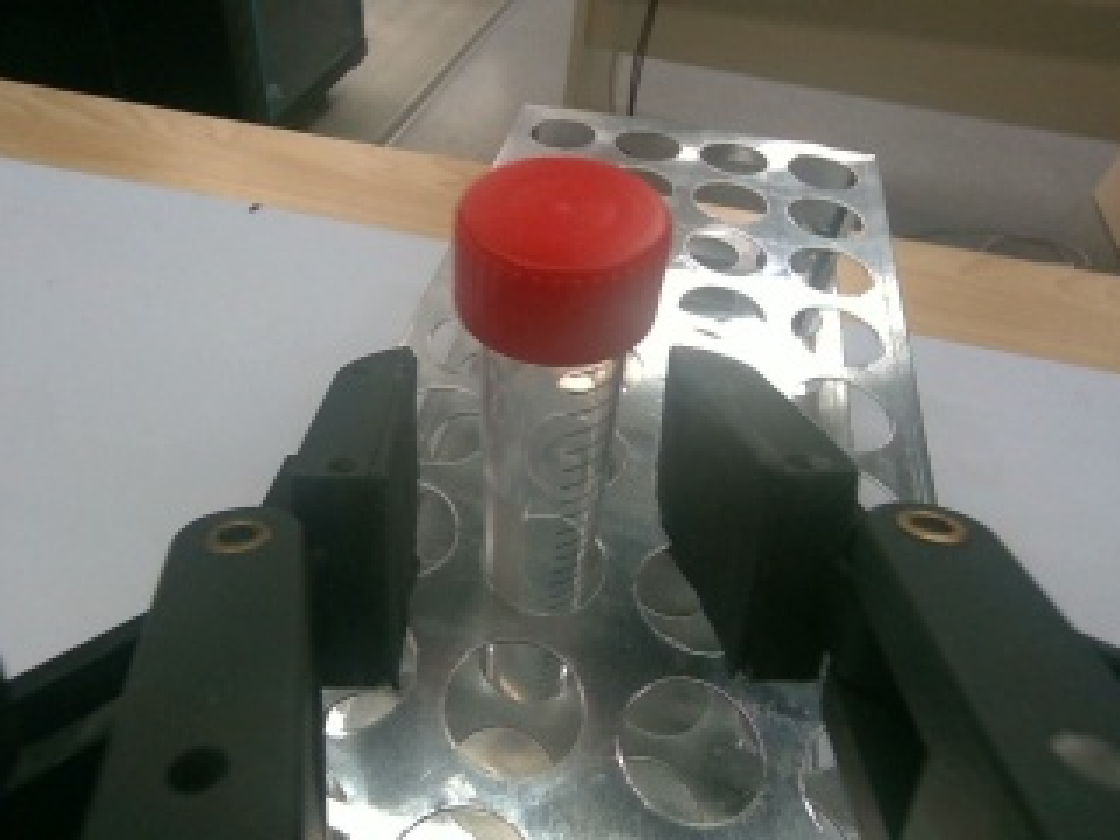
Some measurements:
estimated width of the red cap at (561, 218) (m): 0.019
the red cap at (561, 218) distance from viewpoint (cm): 7.1
